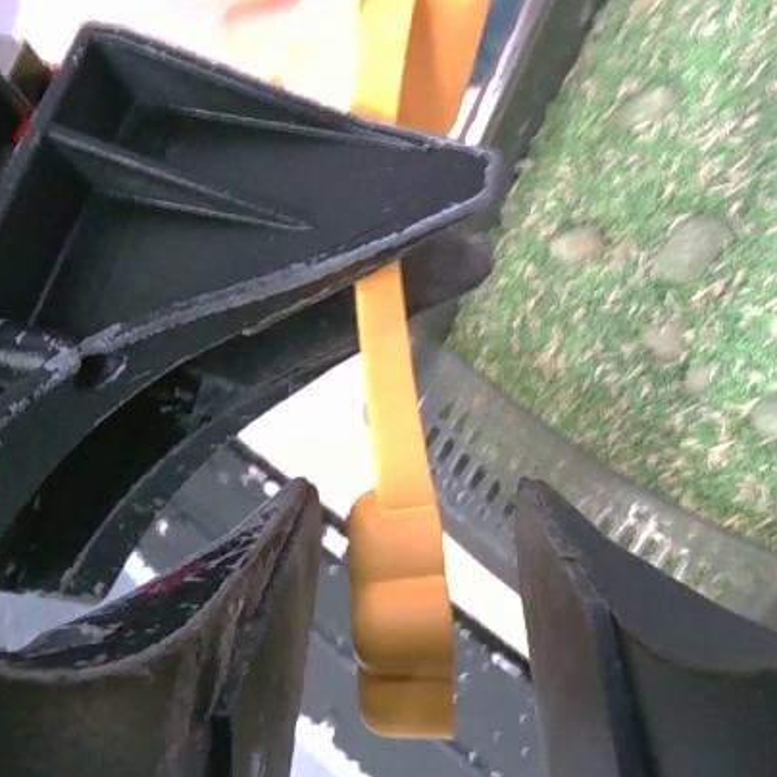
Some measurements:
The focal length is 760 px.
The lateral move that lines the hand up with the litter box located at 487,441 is 2.5 cm right.
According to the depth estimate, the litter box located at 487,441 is 34.3 cm from the camera.
